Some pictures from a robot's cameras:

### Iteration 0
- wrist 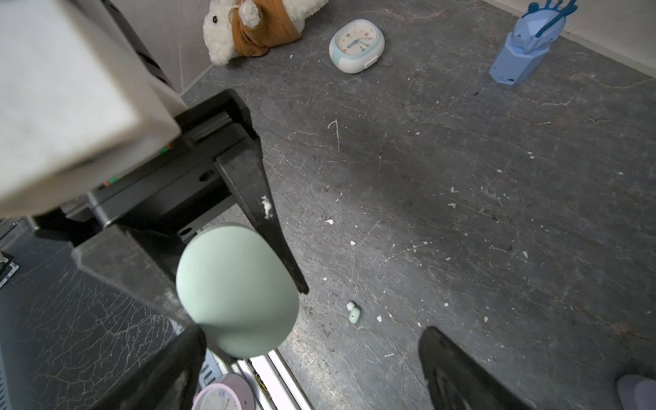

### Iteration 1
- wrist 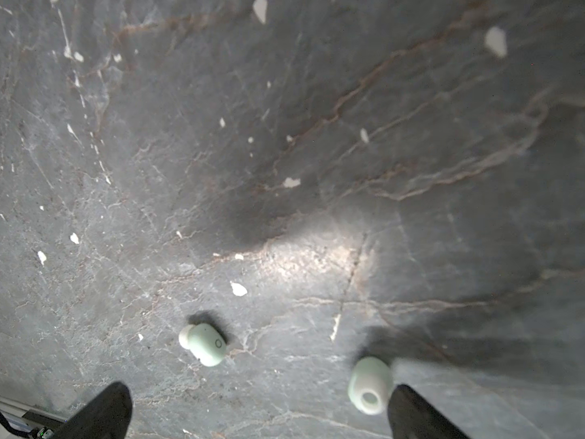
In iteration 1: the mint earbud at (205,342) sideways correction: 1.0 inches left
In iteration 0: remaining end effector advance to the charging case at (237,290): 0.4 inches
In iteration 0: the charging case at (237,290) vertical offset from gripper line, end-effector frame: 0.5 inches up
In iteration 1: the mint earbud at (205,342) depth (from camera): 5.4 inches
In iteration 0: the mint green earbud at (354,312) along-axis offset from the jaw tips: 7.0 inches
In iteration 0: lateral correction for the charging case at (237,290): 1.2 inches left
